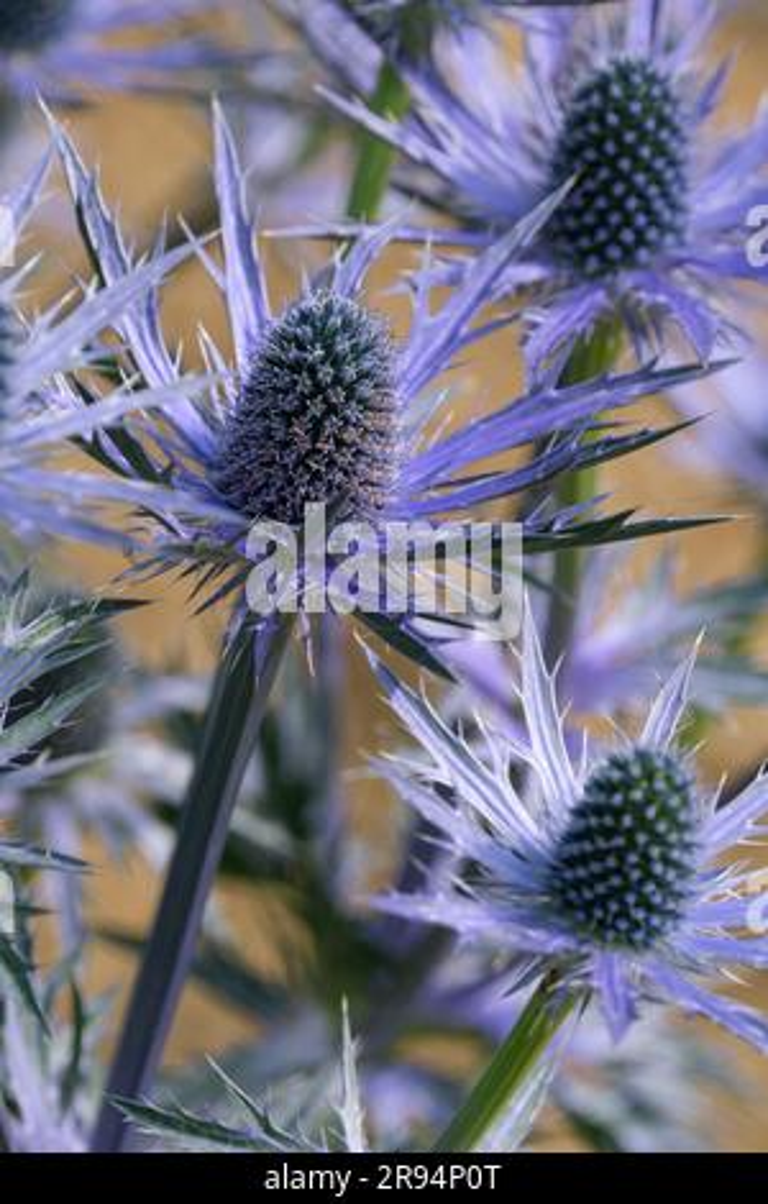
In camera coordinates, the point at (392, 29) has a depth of 39.7 cm.
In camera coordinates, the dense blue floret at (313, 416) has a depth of 32.8 cm.
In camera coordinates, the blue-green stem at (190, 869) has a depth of 33.0 cm.
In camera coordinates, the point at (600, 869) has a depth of 32.8 cm.
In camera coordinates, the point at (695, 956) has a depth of 32.6 cm.
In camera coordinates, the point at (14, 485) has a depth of 28.3 cm.
